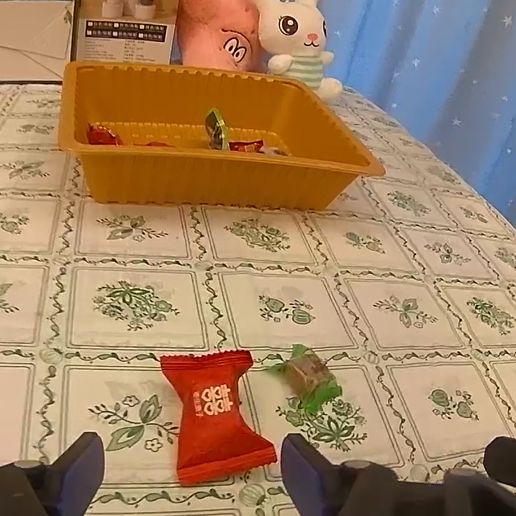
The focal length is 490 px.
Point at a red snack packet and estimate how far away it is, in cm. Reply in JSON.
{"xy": [215, 440], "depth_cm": 22.2}
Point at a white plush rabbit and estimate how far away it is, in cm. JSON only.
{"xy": [291, 30], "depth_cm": 56.6}
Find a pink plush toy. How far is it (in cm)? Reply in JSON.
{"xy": [219, 19], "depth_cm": 58.0}
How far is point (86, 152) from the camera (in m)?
0.315
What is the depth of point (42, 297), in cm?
29.6
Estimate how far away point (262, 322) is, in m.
0.312
